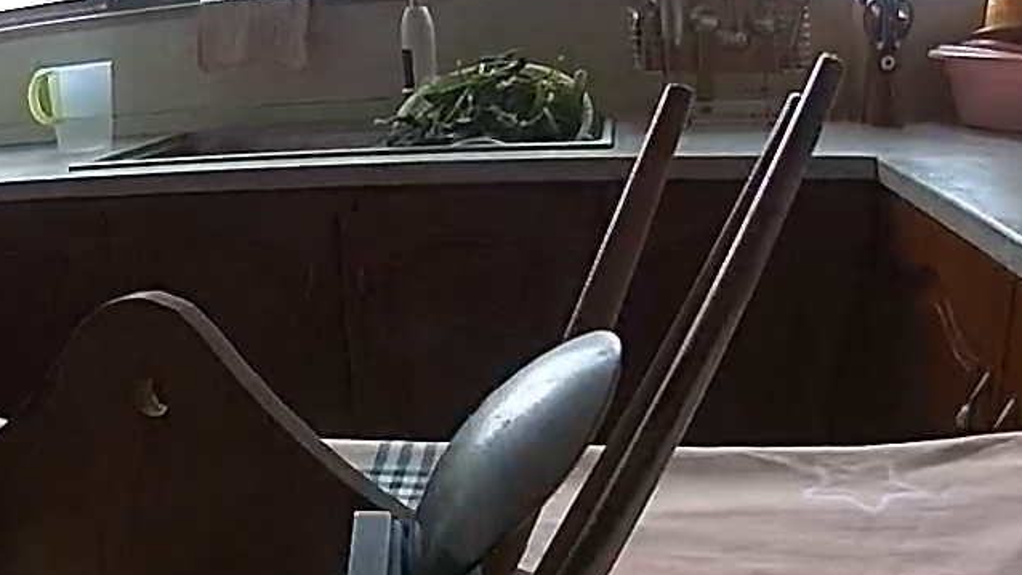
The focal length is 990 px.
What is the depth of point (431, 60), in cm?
166.6
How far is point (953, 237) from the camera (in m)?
0.867
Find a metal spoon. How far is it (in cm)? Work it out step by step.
Position in the image: (511, 433)
Endpoints: (465, 421), (554, 489)
Size in the image = sqrt((554 - 465)^2 + (489 - 421)^2) = 112 px
Actual size: about 1.3 cm
Distance from the camera = focal length * actual size / size in the image = 990 * 1.3 / 112 = 11.5 cm
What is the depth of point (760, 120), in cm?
147.4
